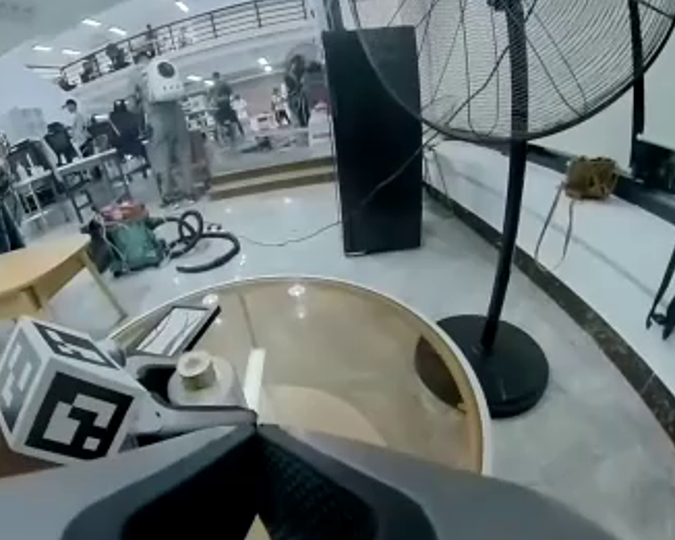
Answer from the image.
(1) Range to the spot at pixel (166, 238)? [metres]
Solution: 2.19 meters.
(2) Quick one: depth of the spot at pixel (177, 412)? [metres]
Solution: 0.20 meters.
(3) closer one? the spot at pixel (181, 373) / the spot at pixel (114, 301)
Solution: The spot at pixel (181, 373).
